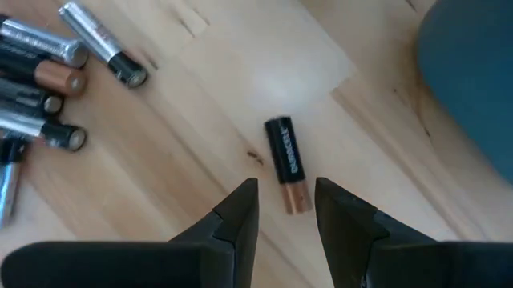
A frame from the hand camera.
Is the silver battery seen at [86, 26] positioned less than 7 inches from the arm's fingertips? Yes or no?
yes
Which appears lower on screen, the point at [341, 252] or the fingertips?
the point at [341, 252]
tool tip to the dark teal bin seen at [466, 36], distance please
3.4 inches
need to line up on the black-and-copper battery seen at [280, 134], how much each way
0.0 inches left, then 0.7 inches up
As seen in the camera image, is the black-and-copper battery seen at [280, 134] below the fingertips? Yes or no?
no
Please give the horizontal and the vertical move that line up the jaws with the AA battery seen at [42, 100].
4.7 inches left, then 1.3 inches up
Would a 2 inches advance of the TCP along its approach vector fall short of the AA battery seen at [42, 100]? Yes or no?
no
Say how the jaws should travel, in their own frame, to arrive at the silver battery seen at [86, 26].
3.8 inches left, then 2.6 inches up, then 1.7 inches forward
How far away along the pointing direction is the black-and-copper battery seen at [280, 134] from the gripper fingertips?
0.9 inches
